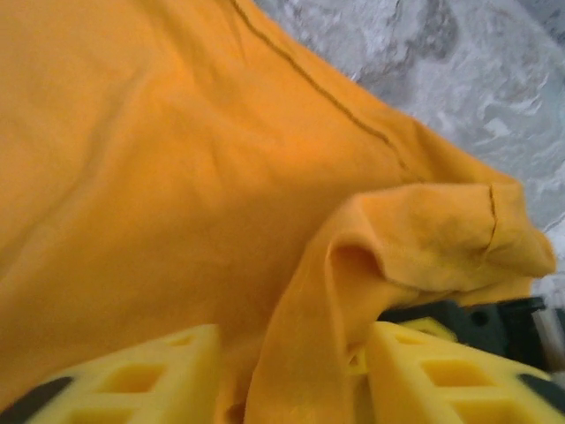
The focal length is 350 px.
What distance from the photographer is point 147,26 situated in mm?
210

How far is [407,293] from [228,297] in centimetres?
8.8

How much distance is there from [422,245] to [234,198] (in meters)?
0.102

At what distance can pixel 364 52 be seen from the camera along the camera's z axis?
285 millimetres

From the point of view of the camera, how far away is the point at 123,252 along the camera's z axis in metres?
0.161

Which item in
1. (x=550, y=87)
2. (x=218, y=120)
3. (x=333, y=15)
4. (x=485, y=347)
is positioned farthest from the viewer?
(x=550, y=87)

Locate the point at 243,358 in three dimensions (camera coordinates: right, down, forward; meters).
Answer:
(-0.022, 0.072, 0.170)

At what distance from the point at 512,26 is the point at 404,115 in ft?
0.866

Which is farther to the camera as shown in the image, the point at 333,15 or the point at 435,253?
the point at 333,15

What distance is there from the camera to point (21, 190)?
0.157 meters

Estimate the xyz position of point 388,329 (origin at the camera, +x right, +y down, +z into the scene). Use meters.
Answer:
(0.025, 0.028, 0.083)

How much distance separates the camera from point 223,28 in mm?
230

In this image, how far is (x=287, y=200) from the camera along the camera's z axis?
0.678 feet

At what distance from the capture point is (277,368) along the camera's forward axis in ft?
0.511

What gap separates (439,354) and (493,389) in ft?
0.041

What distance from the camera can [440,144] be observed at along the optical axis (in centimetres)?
27.0

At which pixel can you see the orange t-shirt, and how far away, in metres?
(177, 177), 0.184 metres

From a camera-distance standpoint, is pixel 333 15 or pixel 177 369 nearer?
pixel 177 369
